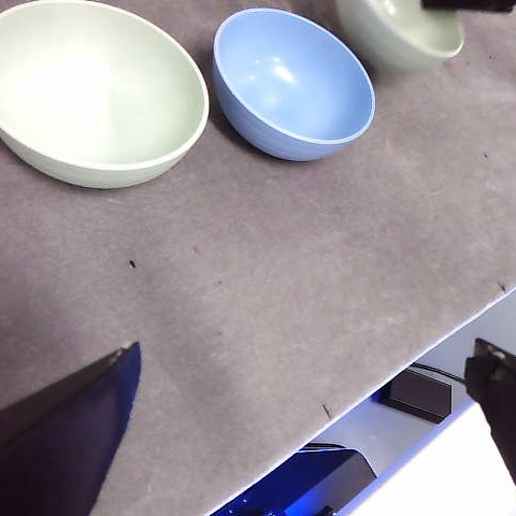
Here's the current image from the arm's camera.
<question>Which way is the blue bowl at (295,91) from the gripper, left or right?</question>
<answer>Easy: left.</answer>
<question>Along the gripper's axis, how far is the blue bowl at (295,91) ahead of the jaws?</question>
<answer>0.35 metres from the fingertips.</answer>
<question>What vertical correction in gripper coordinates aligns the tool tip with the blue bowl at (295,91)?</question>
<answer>It's 0.06 metres up in the gripper's frame.</answer>
